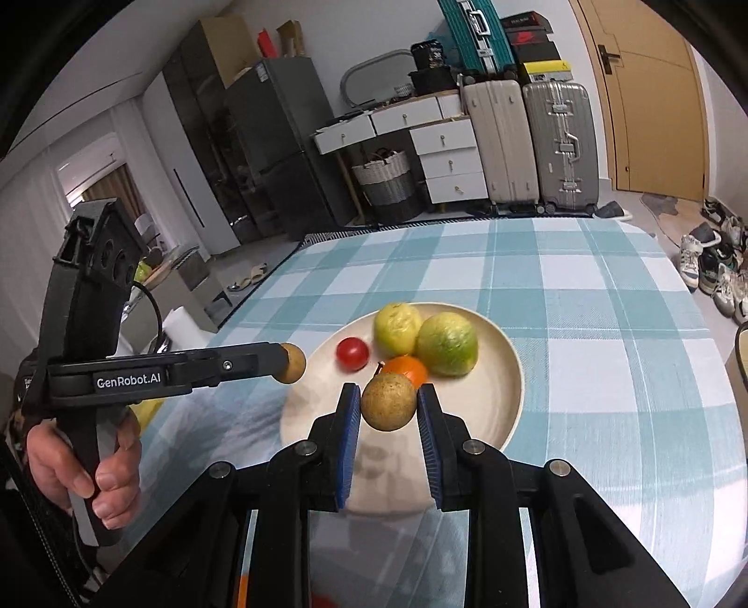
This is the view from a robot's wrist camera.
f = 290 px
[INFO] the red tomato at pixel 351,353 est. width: 0.032m
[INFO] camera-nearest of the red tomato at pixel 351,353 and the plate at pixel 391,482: the plate
